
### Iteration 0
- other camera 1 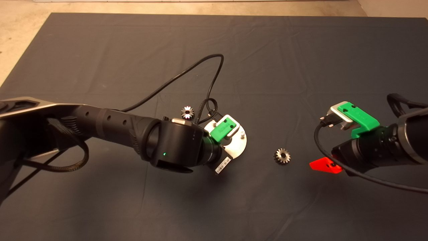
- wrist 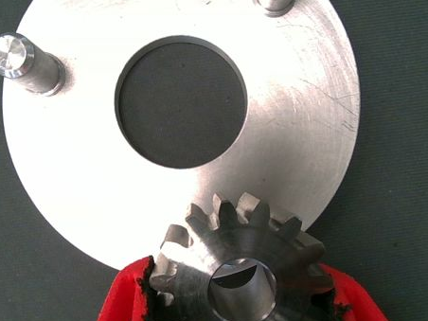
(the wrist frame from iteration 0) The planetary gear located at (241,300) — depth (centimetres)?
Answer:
8.4 cm
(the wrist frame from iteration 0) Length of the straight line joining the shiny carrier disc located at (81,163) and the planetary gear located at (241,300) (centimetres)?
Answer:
8.3 cm

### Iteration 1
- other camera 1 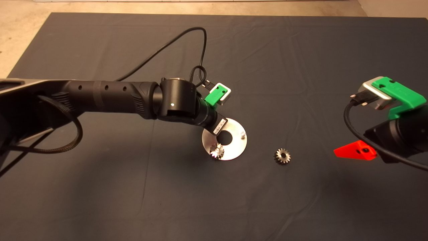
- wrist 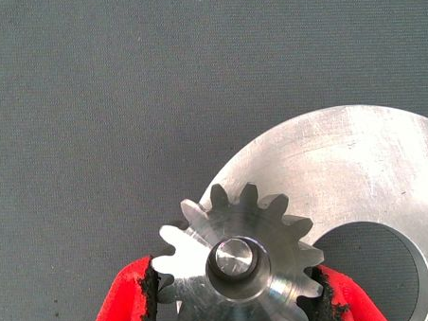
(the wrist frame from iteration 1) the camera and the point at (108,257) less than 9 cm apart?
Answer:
no
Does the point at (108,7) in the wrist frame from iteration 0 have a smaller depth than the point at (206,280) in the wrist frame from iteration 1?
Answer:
no
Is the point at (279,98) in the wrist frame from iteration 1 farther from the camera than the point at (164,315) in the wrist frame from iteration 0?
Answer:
yes
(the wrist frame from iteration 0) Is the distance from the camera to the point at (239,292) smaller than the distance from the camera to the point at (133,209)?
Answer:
yes
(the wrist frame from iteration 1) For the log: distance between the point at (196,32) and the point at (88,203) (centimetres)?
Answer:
7.7 cm
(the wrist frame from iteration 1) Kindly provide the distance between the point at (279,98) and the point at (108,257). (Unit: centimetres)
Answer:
8.9 cm
